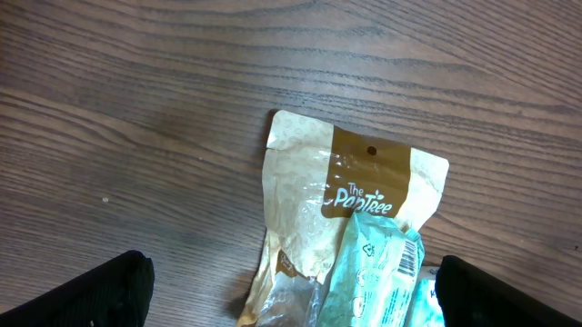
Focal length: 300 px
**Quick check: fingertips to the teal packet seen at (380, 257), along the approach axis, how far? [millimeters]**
82 mm

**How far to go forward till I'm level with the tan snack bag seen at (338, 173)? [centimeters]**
10.7 cm

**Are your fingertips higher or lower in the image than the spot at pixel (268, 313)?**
Higher

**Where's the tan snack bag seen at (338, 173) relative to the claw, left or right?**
Right

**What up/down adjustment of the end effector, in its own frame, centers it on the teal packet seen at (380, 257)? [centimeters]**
Down: 7.3 cm

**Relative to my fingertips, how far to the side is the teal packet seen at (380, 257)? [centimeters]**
Right: 6.1 cm

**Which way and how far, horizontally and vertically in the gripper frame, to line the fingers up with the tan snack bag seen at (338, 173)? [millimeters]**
Right: 32 mm, then down: 21 mm

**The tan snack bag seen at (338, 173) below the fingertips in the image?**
No

